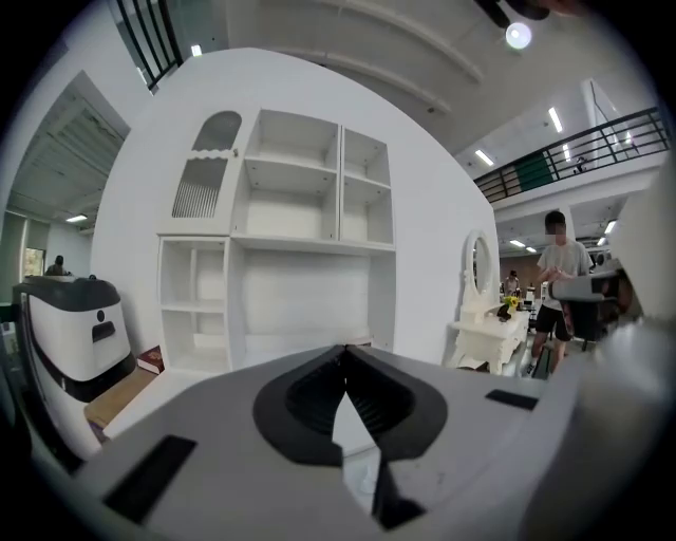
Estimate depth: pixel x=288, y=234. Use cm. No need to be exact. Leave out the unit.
78

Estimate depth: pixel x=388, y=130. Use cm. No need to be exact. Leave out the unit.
103

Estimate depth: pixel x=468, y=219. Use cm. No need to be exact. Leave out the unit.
133

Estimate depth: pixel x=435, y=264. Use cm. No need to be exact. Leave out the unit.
111

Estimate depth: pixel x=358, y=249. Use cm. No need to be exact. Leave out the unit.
73

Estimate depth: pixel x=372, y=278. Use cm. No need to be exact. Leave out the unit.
91

